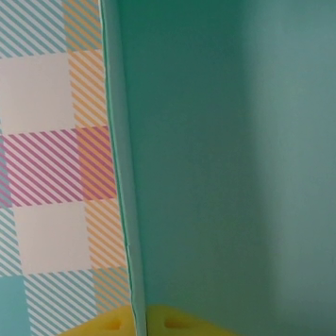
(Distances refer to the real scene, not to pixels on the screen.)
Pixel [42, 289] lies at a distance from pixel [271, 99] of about 43cm.
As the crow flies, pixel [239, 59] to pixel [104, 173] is 34cm.
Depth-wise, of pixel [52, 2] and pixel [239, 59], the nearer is pixel [239, 59].
